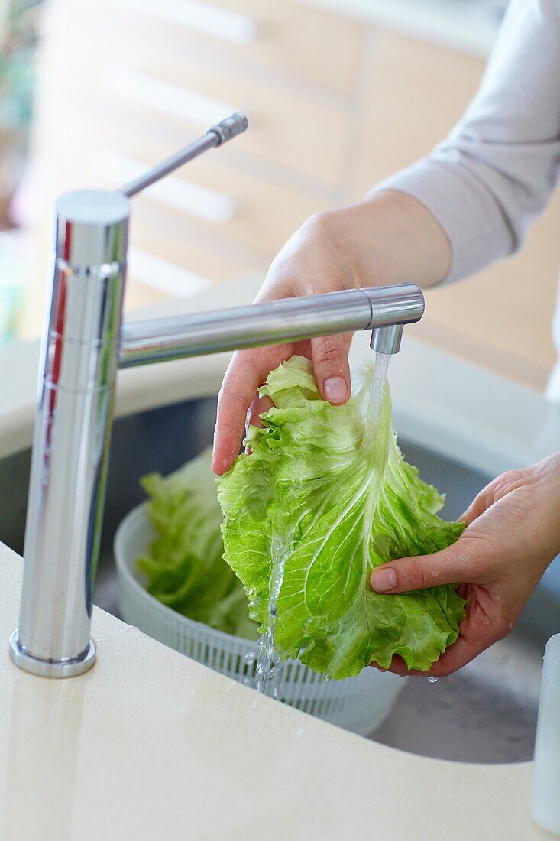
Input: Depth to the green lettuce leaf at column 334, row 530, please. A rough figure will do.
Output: 104 centimeters
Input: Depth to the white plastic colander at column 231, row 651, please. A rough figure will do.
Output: 117 centimeters
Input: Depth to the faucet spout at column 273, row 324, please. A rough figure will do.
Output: 87 centimeters
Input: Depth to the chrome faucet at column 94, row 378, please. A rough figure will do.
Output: 86 centimeters
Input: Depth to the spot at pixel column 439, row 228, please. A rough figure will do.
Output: 140 centimeters
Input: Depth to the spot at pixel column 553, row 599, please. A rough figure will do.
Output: 132 centimeters
